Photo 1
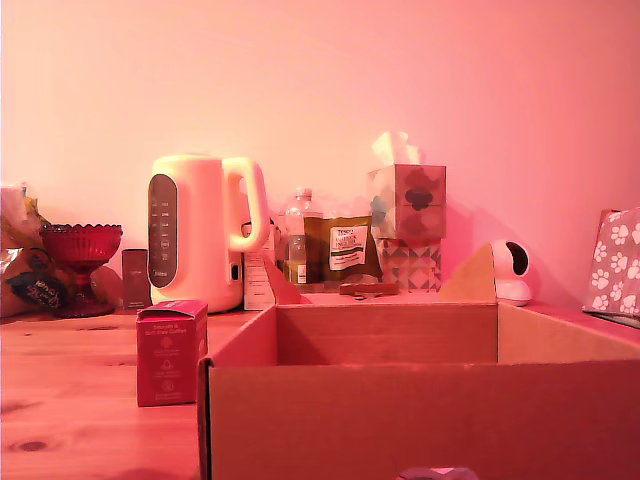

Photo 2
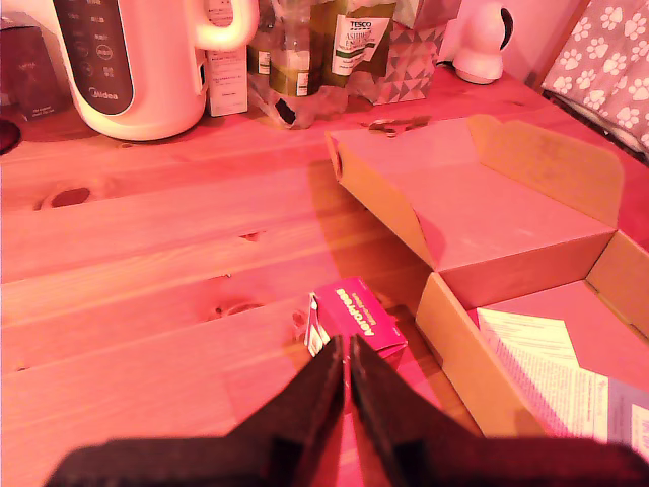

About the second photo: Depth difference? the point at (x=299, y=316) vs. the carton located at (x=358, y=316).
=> about 8.6 cm
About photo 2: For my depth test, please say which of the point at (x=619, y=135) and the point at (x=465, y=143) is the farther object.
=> the point at (x=619, y=135)
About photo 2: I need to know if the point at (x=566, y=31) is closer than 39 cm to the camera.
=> no
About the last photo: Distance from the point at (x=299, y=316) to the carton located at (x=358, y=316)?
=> about 9.8 cm
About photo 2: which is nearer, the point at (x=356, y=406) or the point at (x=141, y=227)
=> the point at (x=356, y=406)
